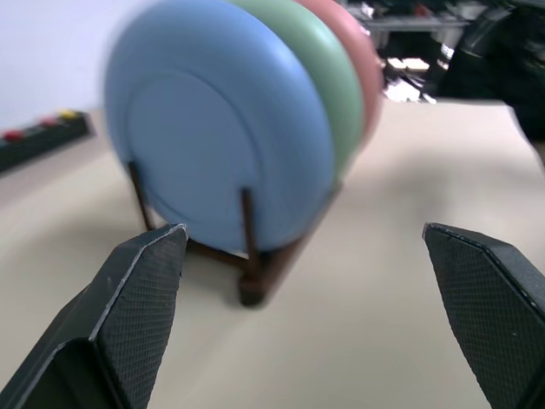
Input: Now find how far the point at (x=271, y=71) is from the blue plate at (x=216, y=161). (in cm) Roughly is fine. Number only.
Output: 7
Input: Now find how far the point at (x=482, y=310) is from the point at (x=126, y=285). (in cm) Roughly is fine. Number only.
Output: 7
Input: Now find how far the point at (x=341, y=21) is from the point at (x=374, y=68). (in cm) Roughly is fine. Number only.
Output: 5
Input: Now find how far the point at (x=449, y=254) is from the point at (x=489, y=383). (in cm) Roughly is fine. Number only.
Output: 3
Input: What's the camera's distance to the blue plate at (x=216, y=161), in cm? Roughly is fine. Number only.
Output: 23
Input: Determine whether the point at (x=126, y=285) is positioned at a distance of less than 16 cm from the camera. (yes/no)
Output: Yes.
